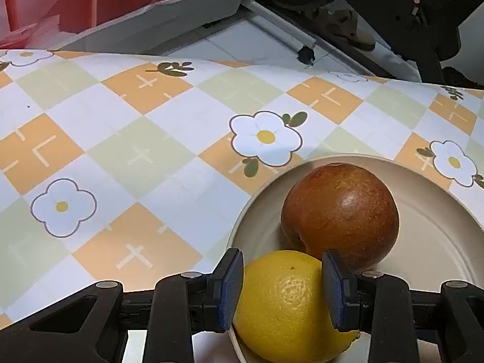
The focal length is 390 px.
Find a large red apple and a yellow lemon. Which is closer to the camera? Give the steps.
Large red apple: pixel (340, 206), depth ≈ 19.3 cm
Yellow lemon: pixel (283, 323), depth ≈ 15.1 cm
Comparison: 15.1 < 19.3
Answer: yellow lemon
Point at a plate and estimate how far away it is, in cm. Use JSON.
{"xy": [441, 243], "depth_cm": 26.4}
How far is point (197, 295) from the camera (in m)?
0.107
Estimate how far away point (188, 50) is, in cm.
109.4
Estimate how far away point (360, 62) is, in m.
1.278
